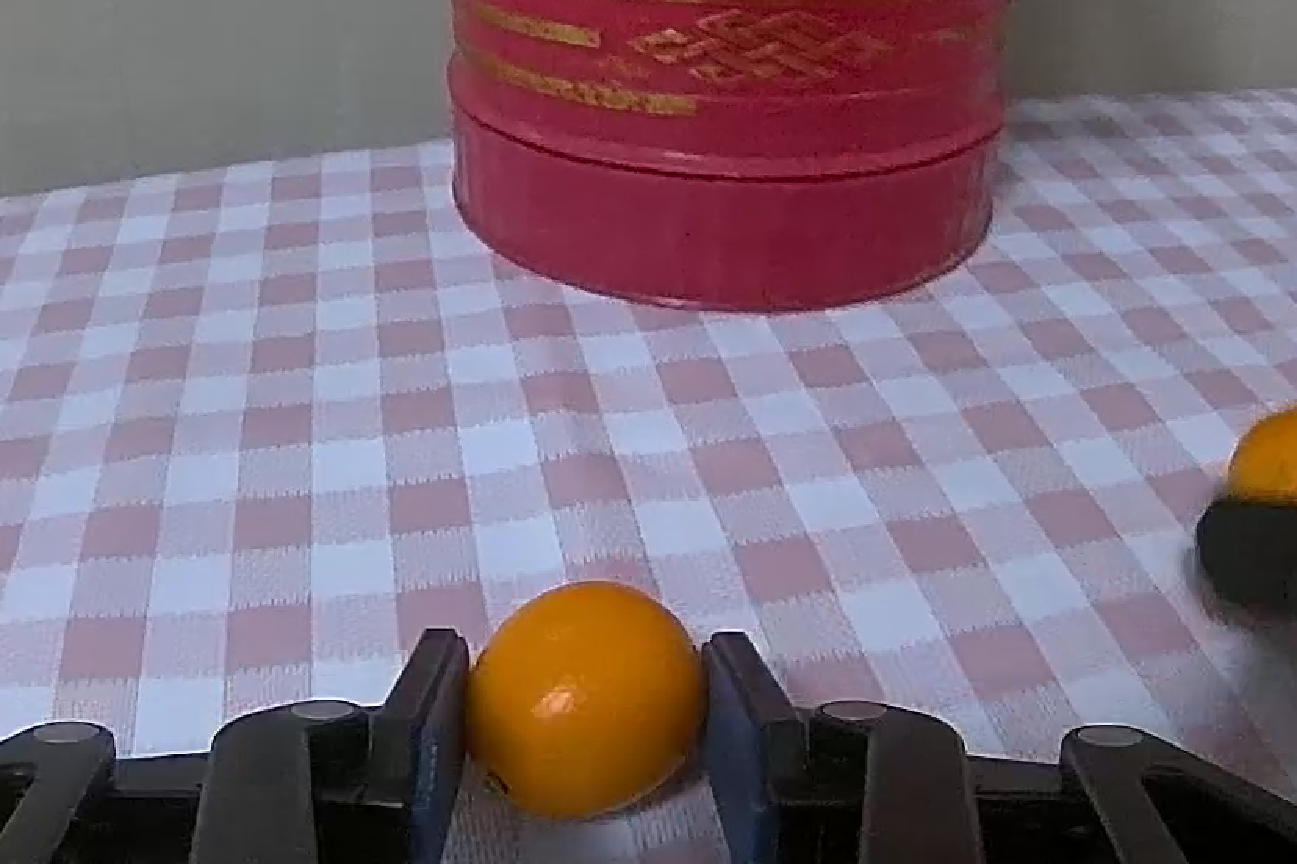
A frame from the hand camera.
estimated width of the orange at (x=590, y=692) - 3.1 cm
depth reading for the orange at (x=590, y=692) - 13.8 cm
